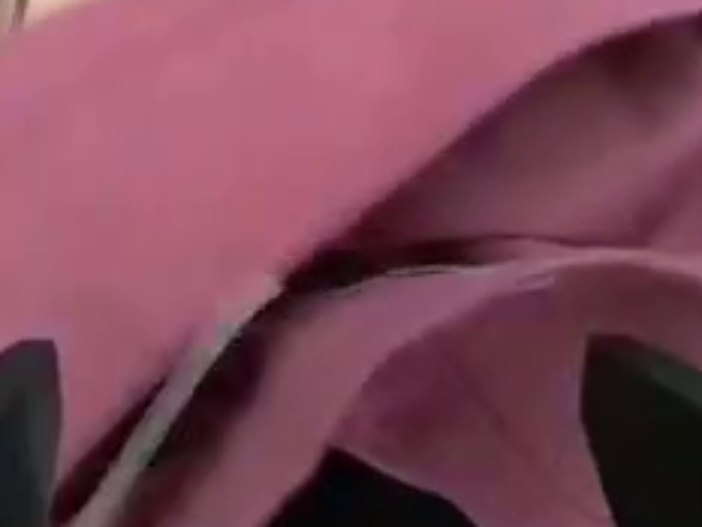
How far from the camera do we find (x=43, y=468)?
0.319 feet

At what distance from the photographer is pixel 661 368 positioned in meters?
0.100

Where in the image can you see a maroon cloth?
[462,164]

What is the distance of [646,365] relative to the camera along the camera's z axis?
0.330ft

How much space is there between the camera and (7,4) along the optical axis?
25.7 centimetres
